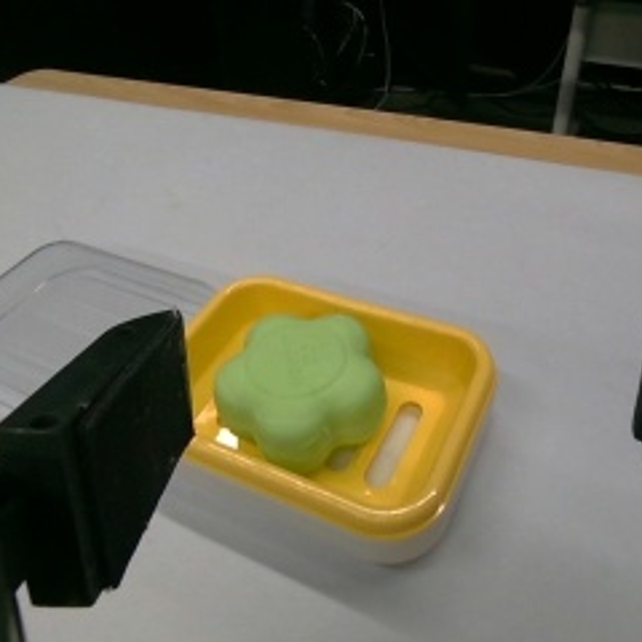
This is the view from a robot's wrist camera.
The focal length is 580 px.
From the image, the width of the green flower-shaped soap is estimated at 6 centimetres.
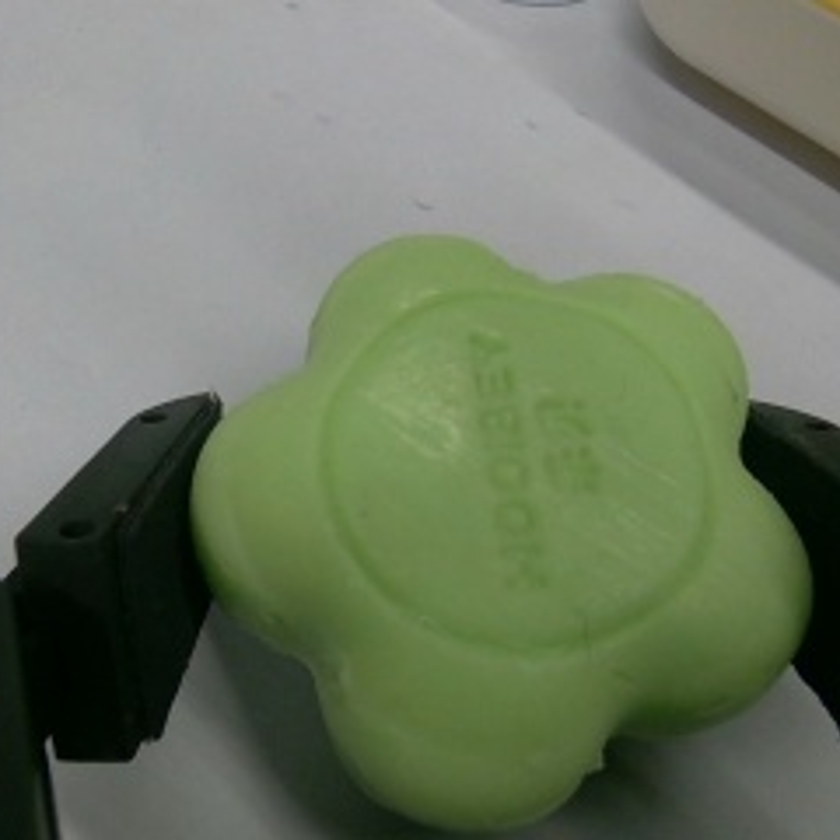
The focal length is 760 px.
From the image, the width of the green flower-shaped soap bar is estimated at 5 centimetres.
